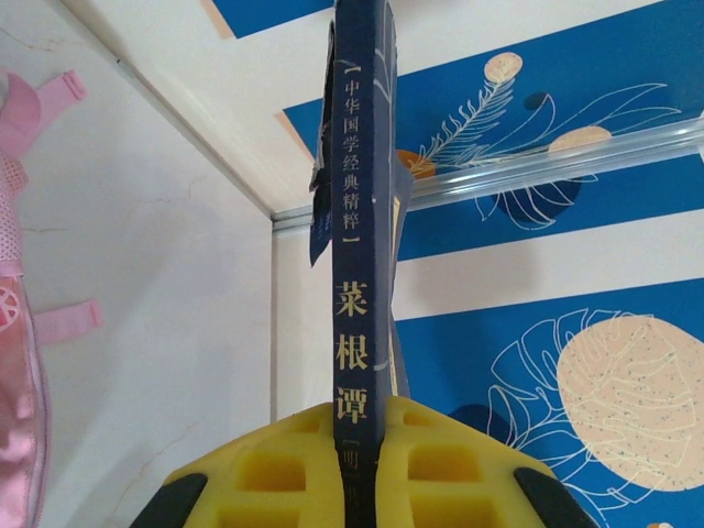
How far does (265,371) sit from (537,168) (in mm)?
588

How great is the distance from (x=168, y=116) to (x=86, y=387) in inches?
14.98

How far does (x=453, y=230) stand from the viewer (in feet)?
2.605

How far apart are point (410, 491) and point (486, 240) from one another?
29.46 inches

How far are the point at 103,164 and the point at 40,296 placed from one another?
0.160m

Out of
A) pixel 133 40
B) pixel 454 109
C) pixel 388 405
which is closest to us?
pixel 388 405

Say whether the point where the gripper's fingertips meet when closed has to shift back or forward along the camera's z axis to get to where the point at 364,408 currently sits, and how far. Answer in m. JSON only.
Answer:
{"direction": "back", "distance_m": 0.023}

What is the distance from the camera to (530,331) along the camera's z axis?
0.689 metres

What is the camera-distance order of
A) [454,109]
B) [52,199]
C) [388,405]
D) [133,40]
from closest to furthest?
[388,405]
[52,199]
[133,40]
[454,109]

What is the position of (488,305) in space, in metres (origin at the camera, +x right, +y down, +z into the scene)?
(0.228, 0.074, 0.726)

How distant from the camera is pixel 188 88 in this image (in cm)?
57.6

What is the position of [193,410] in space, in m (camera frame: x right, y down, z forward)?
(-0.191, 0.178, 0.513)

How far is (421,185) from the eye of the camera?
2.676 ft

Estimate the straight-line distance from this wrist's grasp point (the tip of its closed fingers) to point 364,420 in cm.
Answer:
2.4

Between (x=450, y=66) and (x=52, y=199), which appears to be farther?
(x=450, y=66)

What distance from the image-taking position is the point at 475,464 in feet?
0.215

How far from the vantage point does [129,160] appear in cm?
48.4

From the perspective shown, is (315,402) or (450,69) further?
(315,402)

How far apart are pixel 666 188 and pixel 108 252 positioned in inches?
31.87

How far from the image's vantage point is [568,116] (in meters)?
0.675

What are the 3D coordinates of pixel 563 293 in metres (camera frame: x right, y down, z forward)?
(0.340, 0.051, 0.694)

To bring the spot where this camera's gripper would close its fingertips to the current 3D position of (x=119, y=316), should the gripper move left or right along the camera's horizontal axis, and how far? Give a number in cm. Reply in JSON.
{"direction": "left", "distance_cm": 23.6}

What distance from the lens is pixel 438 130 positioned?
688 mm

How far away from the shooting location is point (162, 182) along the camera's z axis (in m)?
0.534

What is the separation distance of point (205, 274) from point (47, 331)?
24.3 centimetres

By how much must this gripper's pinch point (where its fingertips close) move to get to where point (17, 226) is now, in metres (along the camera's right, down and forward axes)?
(-0.229, -0.059, 0.197)

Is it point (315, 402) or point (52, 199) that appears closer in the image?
point (52, 199)
